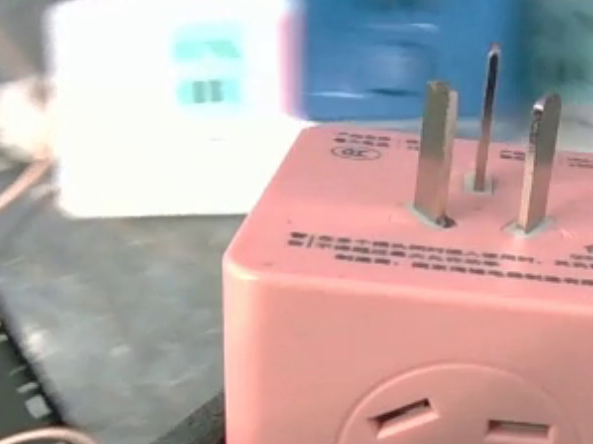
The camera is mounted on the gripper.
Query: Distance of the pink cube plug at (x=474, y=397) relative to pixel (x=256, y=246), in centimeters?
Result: ~3.2 cm
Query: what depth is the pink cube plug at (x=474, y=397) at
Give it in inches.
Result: 3.9 in or so.
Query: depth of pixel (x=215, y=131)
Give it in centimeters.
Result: It's about 31.4 cm away.
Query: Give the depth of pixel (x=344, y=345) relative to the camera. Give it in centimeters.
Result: The camera is 10.0 cm from pixel (x=344, y=345).
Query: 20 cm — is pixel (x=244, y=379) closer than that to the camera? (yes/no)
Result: yes
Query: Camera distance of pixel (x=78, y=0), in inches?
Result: Close to 13.1 in.
